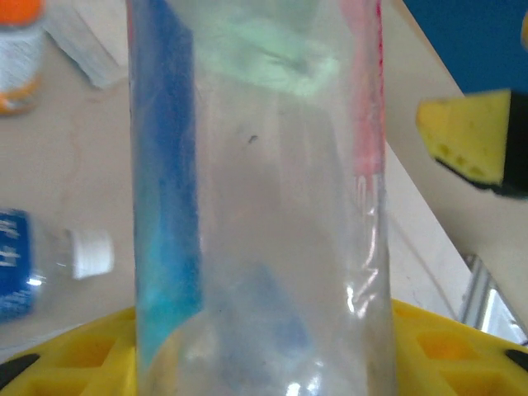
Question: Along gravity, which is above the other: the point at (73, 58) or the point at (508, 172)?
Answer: the point at (508, 172)

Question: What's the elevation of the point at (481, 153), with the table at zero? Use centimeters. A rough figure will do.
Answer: 21 centimetres

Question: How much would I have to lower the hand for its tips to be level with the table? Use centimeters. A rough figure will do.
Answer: 18 centimetres

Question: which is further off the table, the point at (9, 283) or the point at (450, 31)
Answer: the point at (450, 31)

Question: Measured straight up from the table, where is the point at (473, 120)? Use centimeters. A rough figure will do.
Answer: 21 centimetres

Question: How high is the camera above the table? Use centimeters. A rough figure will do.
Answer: 26 centimetres

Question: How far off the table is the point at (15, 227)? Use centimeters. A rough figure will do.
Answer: 6 centimetres

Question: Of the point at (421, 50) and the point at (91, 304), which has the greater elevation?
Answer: the point at (421, 50)

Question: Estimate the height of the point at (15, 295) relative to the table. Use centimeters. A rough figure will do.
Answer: 6 centimetres

